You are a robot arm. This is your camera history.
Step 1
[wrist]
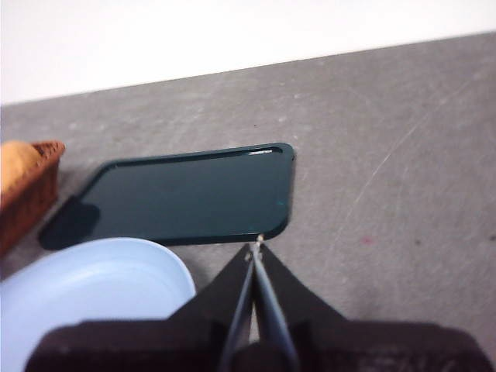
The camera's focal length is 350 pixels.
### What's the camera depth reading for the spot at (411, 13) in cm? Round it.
64 cm.

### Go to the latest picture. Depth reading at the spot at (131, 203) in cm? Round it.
39 cm.

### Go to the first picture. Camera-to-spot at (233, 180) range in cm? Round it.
39 cm.

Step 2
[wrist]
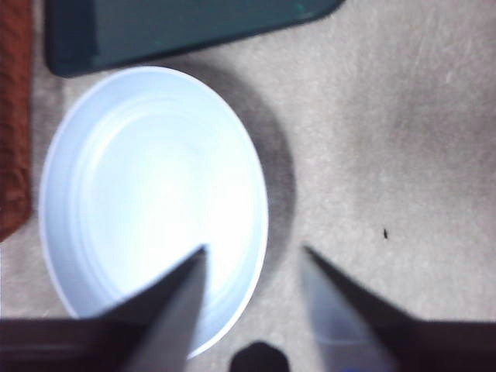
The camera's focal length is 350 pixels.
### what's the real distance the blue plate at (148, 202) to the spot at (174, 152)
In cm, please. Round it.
4 cm.

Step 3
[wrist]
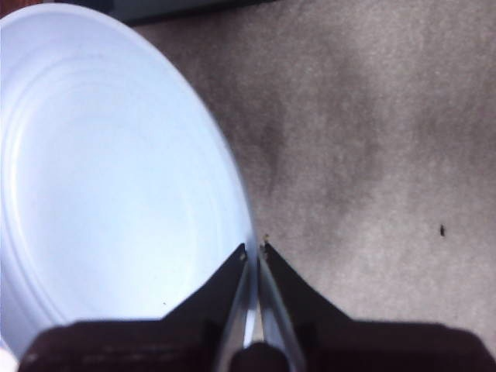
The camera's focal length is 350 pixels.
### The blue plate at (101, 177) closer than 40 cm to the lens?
Yes.

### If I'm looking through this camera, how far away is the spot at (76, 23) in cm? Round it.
15 cm.

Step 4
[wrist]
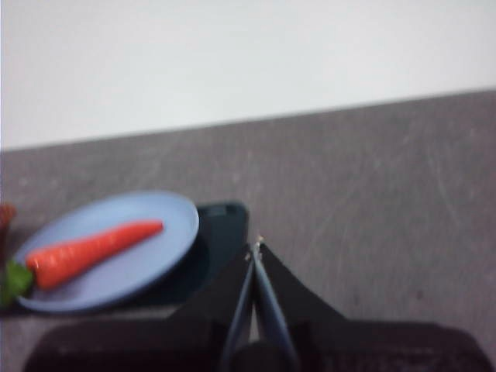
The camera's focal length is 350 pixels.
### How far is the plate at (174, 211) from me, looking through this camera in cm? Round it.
43 cm.

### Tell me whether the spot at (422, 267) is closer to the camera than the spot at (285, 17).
Yes.

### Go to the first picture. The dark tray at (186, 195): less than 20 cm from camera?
No.

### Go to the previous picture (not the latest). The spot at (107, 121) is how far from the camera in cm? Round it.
17 cm.

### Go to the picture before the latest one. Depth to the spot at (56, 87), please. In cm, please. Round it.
17 cm.

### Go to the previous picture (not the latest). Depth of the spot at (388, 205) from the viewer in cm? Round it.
18 cm.

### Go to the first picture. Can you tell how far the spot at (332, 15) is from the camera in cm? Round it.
66 cm.

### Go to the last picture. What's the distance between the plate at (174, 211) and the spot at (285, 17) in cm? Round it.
45 cm.

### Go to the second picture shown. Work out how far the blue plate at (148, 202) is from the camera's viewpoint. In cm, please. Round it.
27 cm.

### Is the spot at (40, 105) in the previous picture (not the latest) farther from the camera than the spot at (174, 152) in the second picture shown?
No.

